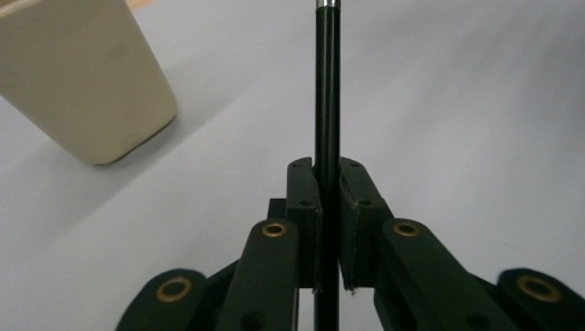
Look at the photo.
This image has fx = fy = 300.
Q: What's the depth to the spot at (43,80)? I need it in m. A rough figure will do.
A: 0.15
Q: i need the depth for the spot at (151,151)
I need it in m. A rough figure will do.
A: 0.22
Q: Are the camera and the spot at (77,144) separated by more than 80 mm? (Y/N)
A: Y
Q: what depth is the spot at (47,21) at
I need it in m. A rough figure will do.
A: 0.14
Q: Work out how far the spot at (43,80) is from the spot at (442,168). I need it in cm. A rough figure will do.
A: 23
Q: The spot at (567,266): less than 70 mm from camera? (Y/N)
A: N
